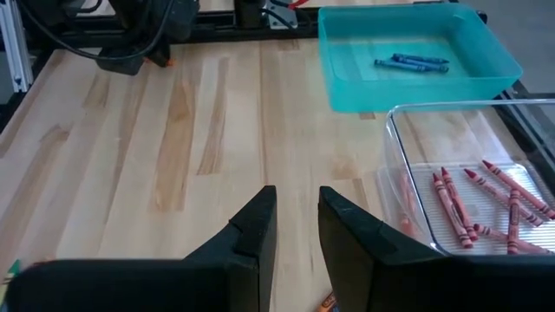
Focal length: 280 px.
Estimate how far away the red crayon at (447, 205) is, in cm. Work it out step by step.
True size ≈ 9.0 cm
Edge pixels: (433, 174), (468, 248)
Apparent size = √((468 − 433)² + (248 − 174)²) = 82 px
Distance from the camera = focal length × true size ÷ apparent size = 280 × 9.0 ÷ 82 = 30.7 cm
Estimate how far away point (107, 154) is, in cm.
37.8
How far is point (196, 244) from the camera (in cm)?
30.9
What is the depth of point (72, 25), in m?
0.514
